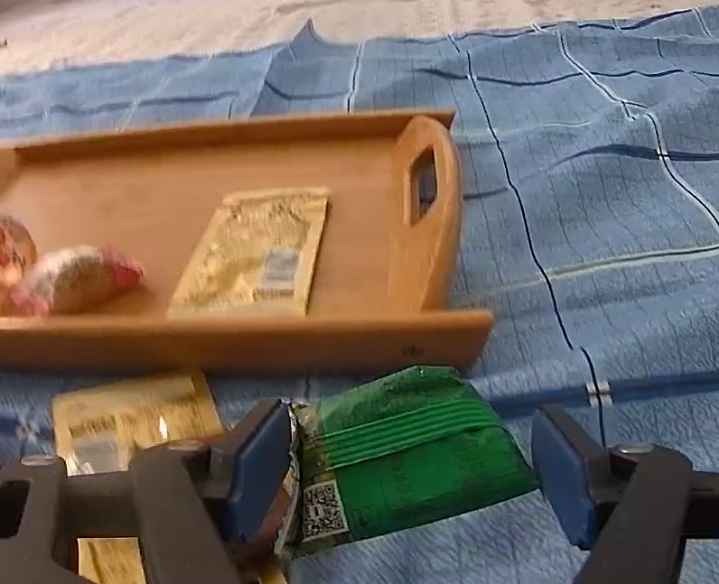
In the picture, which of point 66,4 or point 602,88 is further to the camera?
point 66,4

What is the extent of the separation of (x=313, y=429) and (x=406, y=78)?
0.461 meters

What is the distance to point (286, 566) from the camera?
19.4 cm

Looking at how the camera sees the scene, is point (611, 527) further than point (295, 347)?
No

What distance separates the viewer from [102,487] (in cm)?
8.7

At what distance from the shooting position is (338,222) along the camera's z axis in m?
0.362

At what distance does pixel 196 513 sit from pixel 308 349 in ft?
0.603

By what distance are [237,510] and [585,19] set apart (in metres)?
0.864

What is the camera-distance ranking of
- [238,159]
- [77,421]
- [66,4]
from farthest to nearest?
[66,4]
[238,159]
[77,421]

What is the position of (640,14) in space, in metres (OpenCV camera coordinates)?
(0.379, -0.376, 0.806)

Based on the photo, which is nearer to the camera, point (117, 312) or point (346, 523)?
point (346, 523)

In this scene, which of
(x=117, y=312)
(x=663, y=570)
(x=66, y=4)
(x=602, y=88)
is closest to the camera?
(x=663, y=570)

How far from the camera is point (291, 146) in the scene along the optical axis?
1.500 ft

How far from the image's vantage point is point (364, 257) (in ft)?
1.086

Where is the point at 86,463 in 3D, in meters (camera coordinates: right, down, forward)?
(-0.101, 0.064, 0.229)

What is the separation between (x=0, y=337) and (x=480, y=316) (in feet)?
0.683

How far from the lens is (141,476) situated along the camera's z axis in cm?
8.7

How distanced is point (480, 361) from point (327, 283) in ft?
0.279

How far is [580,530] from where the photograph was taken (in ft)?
0.288

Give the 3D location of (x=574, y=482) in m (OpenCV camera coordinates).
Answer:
(0.030, 0.028, 0.091)

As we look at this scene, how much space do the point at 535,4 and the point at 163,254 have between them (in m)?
0.751

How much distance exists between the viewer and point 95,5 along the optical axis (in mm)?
1316

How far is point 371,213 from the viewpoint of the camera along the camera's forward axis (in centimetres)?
36.8
